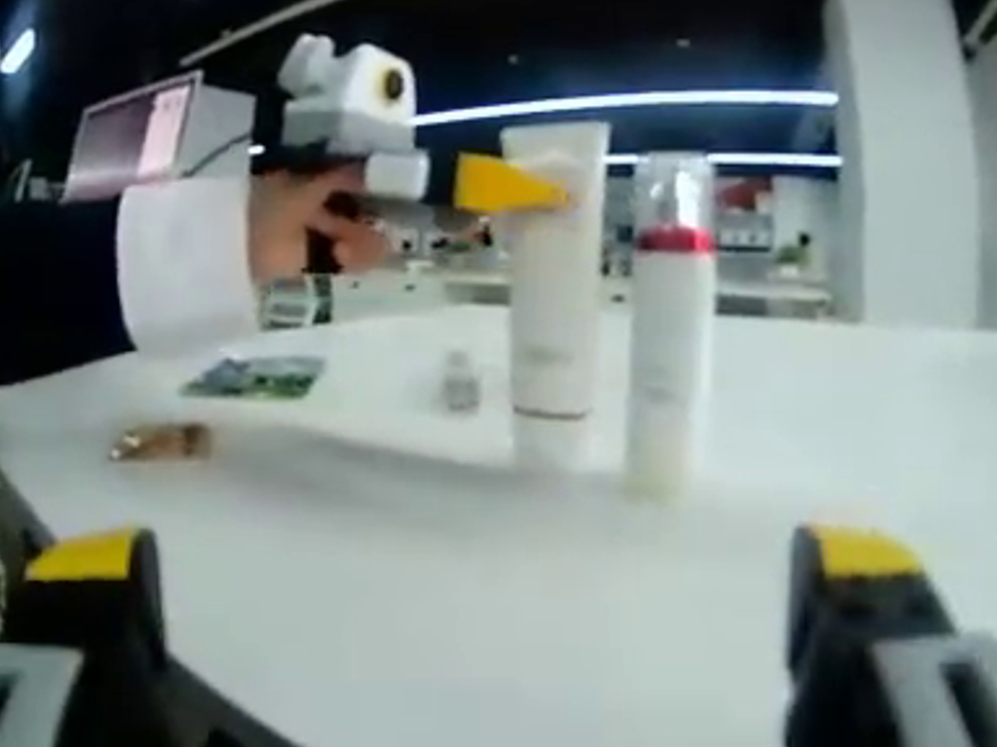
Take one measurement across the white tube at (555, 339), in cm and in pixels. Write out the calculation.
True span ~ 18.5 cm
Edges: (555, 126), (555, 472)
Span in pixels = 472 - 126 = 346 px
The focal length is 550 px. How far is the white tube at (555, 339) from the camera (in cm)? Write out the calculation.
Distance from the camera = focal length * true span / span in pixels = 550 * 18.5 / 346 = 29.4 cm
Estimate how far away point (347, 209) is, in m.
0.327
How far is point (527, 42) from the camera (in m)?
4.189
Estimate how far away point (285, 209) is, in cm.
30.5
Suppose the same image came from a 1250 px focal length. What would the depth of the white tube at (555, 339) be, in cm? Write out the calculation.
Distance from the camera = focal length * true span / span in pixels = 1250 * 18.5 / 346 = 66.8 cm
